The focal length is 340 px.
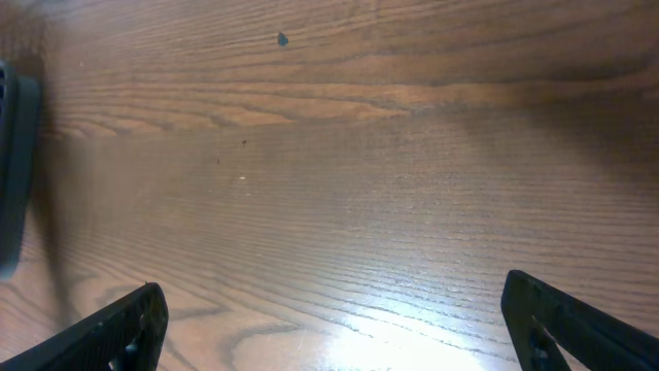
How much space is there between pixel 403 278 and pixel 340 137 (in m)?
0.124

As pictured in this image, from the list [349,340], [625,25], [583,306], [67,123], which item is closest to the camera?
[583,306]

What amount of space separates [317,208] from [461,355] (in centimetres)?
15.2

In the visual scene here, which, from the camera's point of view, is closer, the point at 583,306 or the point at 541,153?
the point at 583,306

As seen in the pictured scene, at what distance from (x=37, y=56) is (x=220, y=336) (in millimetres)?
557

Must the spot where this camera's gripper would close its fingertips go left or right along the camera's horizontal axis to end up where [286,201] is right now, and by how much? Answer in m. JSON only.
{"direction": "left", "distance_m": 0.036}

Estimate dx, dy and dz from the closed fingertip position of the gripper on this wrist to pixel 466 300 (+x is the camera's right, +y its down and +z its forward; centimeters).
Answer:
(9.8, 4.6, 13.6)

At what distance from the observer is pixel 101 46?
459 millimetres

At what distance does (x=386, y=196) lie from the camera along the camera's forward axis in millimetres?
262

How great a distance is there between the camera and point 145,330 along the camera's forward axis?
8.5 centimetres

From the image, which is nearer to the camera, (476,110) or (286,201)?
(476,110)

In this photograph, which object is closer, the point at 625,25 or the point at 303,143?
the point at 625,25

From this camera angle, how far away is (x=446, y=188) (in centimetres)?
24.3

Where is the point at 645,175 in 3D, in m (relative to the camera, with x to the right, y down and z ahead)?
(0.186, -0.005, 0.194)

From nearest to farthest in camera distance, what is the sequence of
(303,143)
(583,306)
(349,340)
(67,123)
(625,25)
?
(583,306)
(625,25)
(349,340)
(303,143)
(67,123)

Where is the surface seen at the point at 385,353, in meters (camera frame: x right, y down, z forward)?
(0.045, 0.129, 0.253)

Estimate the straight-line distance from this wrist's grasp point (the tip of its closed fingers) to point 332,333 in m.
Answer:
0.200

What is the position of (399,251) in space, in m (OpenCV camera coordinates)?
(0.055, 0.052, 0.255)

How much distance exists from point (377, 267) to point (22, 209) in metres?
0.564

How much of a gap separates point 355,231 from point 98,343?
21.5 cm

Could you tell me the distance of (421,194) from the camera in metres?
0.250

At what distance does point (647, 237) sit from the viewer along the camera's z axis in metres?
0.191

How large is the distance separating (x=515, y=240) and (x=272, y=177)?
0.203 m

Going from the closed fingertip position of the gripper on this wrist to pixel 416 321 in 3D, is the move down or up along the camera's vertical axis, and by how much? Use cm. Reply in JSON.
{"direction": "down", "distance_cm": 6.6}

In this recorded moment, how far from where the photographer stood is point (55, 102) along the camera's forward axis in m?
0.503

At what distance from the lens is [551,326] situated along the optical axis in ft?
0.247

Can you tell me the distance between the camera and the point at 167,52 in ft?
1.294
